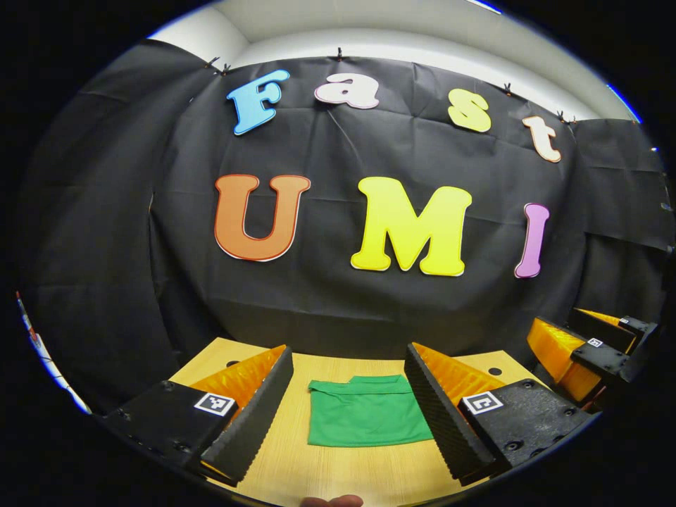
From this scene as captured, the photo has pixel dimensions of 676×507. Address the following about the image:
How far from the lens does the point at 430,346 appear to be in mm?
615

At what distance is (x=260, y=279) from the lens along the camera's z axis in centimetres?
62.4

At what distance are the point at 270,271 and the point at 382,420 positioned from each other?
522mm

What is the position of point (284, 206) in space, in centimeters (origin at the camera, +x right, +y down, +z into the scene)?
(-15.1, -14.8, 60.5)

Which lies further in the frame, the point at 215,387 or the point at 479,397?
the point at 215,387

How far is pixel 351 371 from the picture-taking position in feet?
1.826

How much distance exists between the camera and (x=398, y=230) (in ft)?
1.932

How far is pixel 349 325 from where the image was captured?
0.619 m

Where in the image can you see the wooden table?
(341, 472)

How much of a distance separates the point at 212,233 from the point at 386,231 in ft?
1.725

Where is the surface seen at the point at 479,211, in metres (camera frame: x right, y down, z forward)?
(0.423, -0.146, 0.570)

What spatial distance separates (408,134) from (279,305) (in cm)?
69.8

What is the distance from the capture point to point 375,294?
0.604 meters

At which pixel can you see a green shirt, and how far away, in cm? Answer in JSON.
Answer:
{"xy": [366, 415], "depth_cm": 36.2}

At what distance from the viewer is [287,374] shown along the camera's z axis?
0.124 m

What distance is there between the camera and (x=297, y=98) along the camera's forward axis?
571 millimetres

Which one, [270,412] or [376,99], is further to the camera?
[376,99]

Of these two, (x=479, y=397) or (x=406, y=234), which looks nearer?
(x=479, y=397)

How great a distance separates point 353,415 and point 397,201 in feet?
2.002
